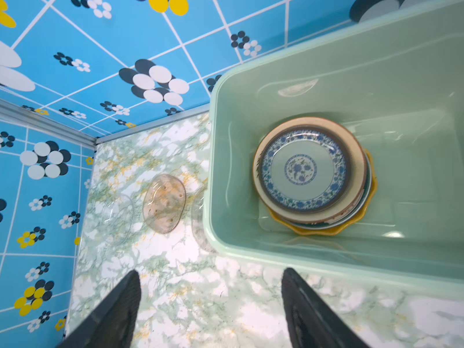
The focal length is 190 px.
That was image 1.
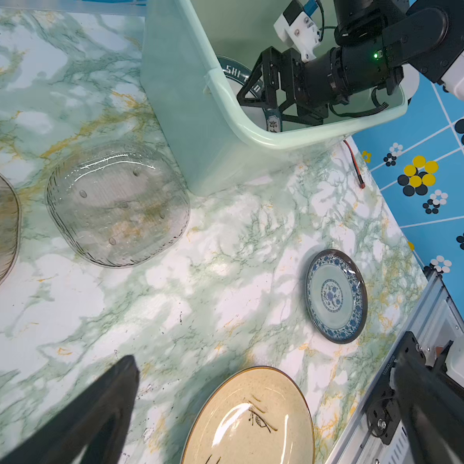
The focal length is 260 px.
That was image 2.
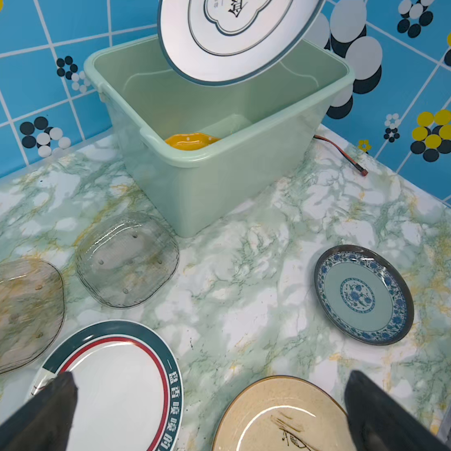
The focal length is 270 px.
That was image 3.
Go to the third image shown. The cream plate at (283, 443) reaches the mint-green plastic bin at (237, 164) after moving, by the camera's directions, 0.047 m left, 0.323 m up and 0.063 m forward.
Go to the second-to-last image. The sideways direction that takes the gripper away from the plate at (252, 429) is right.
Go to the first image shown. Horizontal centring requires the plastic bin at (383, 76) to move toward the left.
